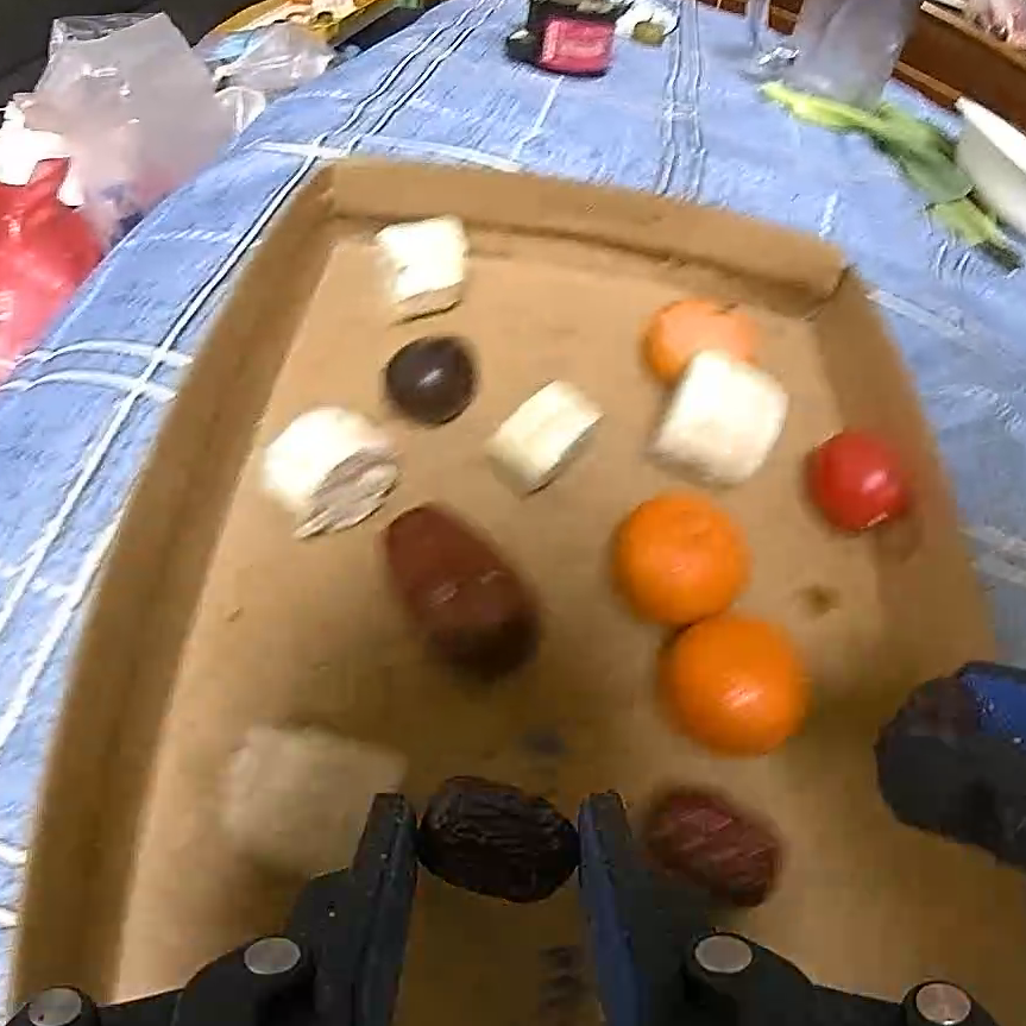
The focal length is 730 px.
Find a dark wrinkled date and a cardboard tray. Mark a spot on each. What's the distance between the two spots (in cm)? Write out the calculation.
Dark wrinkled date: pixel (498, 853), depth ≈ 11.4 cm
Cardboard tray: pixel (597, 211), depth ≈ 23.5 cm
Difference in the image plane ≈ 19.1 cm
Depth difference = 23.5 - 11.4 = 12.1 cm
Distance = √(difference in the image plane² + depth difference²) = √(19.1² + 12.1²) = 22.6 cm
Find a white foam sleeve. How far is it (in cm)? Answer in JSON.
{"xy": [722, 419], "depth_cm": 18.7}
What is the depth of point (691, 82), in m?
0.386
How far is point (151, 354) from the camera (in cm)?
20.5
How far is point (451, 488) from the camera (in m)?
0.196
